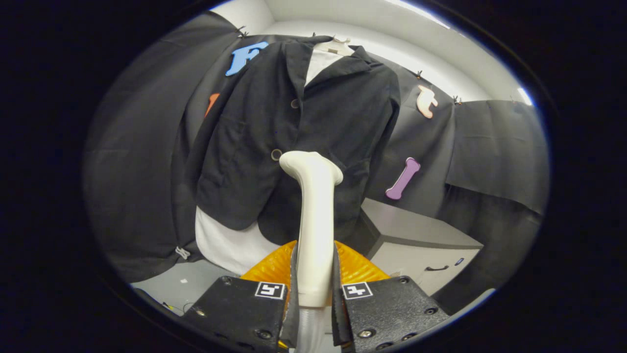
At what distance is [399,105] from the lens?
31.0 centimetres

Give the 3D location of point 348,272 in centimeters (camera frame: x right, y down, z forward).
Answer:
(1.9, 6.9, 8.3)

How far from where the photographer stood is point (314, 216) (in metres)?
0.128

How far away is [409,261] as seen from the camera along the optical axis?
255 mm

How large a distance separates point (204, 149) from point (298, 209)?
270 mm

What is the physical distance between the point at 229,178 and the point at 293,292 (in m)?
0.279

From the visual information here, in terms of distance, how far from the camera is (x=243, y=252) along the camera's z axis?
0.290m

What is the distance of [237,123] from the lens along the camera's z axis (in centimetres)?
27.5

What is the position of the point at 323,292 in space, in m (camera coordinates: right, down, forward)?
(0.004, 0.089, 0.079)

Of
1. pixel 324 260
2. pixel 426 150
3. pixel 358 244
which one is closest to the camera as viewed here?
pixel 324 260

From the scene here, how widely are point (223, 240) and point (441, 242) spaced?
1.708ft

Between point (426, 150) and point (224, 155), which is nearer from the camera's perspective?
point (224, 155)

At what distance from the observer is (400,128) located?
0.772m

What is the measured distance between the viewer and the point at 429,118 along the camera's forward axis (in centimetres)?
75.6

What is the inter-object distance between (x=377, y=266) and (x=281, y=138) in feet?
1.126

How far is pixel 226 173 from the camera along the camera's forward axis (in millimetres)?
277

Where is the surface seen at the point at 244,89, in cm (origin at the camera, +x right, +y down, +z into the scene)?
(-16.4, -22.7, 27.0)

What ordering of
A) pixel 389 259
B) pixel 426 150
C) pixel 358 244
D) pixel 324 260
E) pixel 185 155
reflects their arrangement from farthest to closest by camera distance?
pixel 426 150 → pixel 185 155 → pixel 358 244 → pixel 389 259 → pixel 324 260

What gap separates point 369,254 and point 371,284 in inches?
8.59

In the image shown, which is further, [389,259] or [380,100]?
[380,100]

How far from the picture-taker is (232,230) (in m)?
0.288

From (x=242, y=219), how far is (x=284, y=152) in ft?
0.562
